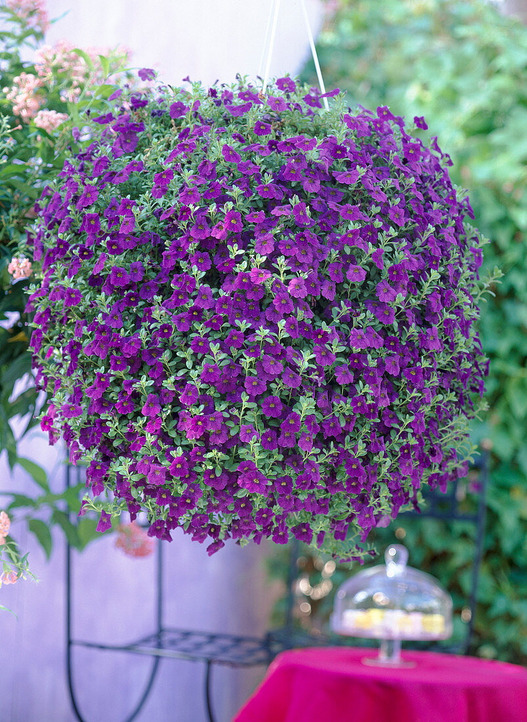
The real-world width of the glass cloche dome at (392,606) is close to 0.25 m.
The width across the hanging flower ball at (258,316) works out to 0.60 m.
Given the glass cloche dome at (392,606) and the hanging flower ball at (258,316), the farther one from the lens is the glass cloche dome.
